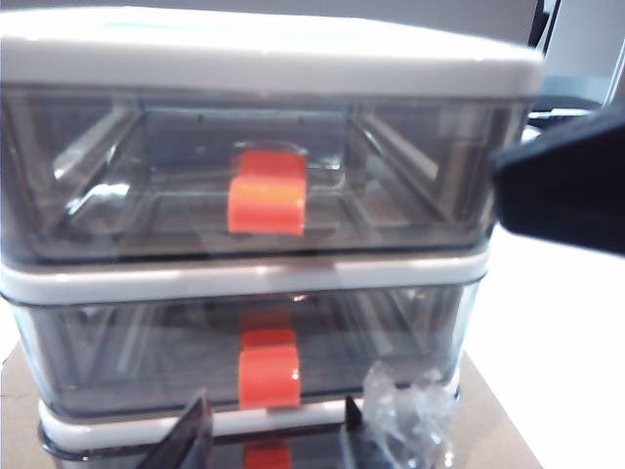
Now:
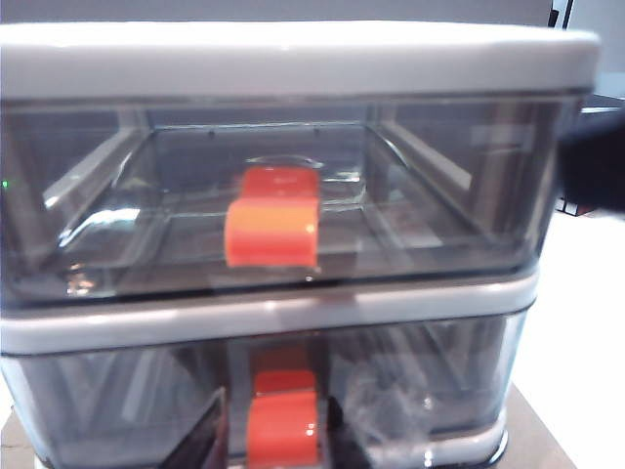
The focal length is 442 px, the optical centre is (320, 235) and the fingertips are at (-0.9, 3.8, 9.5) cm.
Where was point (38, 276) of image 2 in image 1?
[46, 234]
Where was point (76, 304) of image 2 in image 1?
[82, 262]
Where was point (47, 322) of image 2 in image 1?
[54, 274]
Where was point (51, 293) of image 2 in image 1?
[59, 252]
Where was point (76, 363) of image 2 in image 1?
[79, 316]
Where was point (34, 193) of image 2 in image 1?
[40, 165]
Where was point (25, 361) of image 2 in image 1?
[35, 311]
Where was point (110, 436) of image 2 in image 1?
[109, 386]
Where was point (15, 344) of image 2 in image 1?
[25, 292]
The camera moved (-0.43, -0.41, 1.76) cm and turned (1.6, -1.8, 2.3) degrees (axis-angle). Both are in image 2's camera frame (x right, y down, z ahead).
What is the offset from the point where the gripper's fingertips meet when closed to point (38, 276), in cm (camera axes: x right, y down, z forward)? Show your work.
Same point in image 1: (46, 234)
Lens distortion: small
With the camera's turn undone = (46, 234) rotated by (-1.6, 1.8, -2.3) degrees = (65, 257)
Shift in x = 65 - 38 = 27 px
Pixels from centre = 65 - 320 = -255 px
Depth = (focal length * move right - pixels from centre * move ahead) / shift = (442 * (-0.43) - (-255) * 1.76) / 27 = (-190.06 - (-448.8)) / 27 = 258.74 / 27 = 9.6 cm
Right of the camera = (x - centre x) * depth / focal length = (38 - 320) * 9.6 / 442 = -6.1 cm
Down from the camera = (y - centre y) * depth / focal length = (276 - 235) * 9.6 / 442 = 0.9 cm
From the fingertips = (right, down, depth) - fingertips = (-6.1, 0.9, 9.6) - (-0.9, 3.8, 9.5) = (-5.2, -2.9, 0.1) cm
Between the fingers? no
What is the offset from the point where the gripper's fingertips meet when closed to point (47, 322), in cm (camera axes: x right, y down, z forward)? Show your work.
Same point in image 1: (54, 274)
Lens distortion: small
With the camera's turn undone = (54, 274) rotated by (-1.6, 1.8, -2.3) degrees = (74, 296)
Shift in x = 74 - 47 = 27 px
Pixels from centre = 74 - 320 = -246 px
Depth = (focal length * move right - pixels from centre * move ahead) / shift = (442 * (-0.43) - (-246) * 1.76) / 27 = (-190.06 - (-432.96)) / 27 = 242.9 / 27 = 9.0 cm
Right of the camera = (x - centre x) * depth / focal length = (47 - 320) * 9.0 / 442 = -5.6 cm
Down from the camera = (y - centre y) * depth / focal length = (322 - 235) * 9.0 / 442 = 1.8 cm
From the fingertips = (right, down, depth) - fingertips = (-5.6, 1.8, 9.0) - (-0.9, 3.8, 9.5) = (-4.7, -2.0, -0.5) cm
Between the fingers? no
